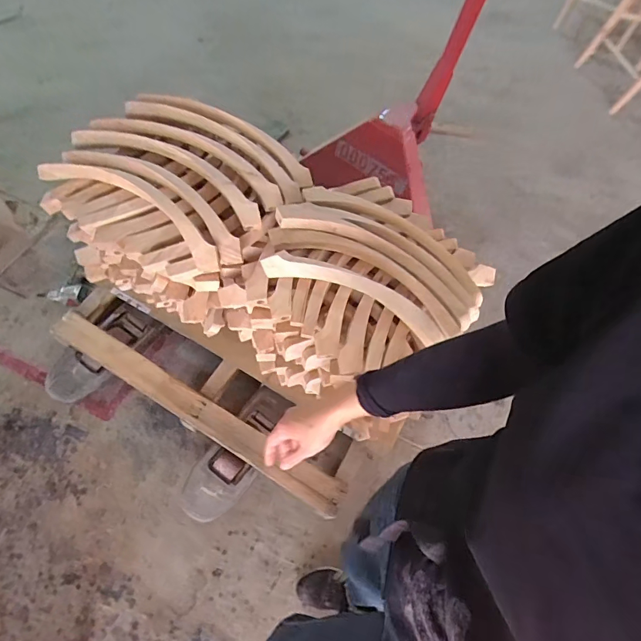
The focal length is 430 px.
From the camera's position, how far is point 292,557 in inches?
47.28

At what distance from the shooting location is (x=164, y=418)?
4.277 feet

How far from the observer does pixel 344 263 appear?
1.038m

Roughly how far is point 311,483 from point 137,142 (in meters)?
0.965

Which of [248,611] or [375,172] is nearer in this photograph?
[248,611]

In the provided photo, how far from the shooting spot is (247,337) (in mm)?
1213

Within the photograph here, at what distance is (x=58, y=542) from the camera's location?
1120 millimetres

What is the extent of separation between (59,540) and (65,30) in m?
1.774

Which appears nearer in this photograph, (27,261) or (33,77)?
(27,261)

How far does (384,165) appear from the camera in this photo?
1.521 meters

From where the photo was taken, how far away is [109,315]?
1.322m

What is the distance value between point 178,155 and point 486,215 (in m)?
1.337

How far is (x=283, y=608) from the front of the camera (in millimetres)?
1134

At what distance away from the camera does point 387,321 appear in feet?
3.318

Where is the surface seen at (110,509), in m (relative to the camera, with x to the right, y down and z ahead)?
(-0.567, 0.510, 1.166)

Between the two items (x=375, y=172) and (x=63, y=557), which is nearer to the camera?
(x=63, y=557)

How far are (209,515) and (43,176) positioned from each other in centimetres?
92.3

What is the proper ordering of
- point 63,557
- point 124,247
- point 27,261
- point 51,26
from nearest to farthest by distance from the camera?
point 124,247 → point 63,557 → point 27,261 → point 51,26

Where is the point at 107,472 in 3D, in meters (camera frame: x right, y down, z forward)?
(-0.595, 0.424, 1.206)

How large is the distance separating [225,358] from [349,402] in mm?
819

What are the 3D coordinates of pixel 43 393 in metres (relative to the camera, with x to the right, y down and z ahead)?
(-0.810, 0.214, 1.267)

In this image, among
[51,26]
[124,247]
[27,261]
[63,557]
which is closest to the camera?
[124,247]

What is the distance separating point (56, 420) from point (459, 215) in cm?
161.2
